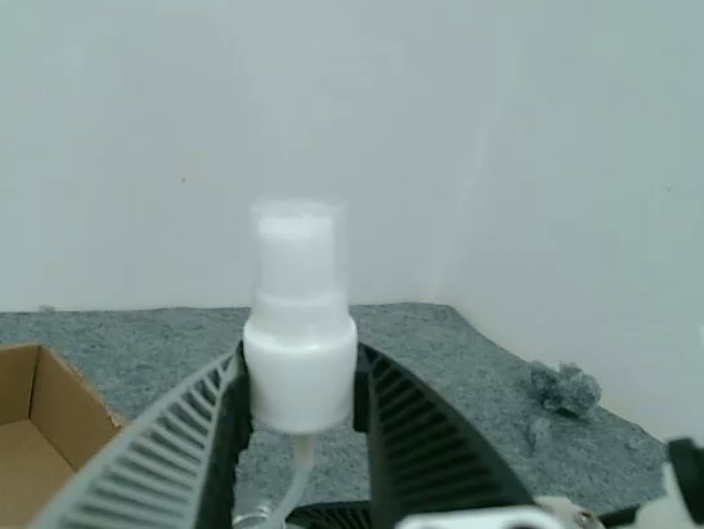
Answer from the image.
The range from the camera to the spot at (x=41, y=201) is 544 millimeters.
The camera is separated from the spot at (x=386, y=39) by 667 millimeters.
The distance between the lens and the spot at (x=142, y=520) is 74 millimeters.
The spot at (x=49, y=54) lies at roughly 493 millimeters from the camera.
Seen from the camera, the spot at (x=467, y=234) lies at a depth of 894 millimeters.
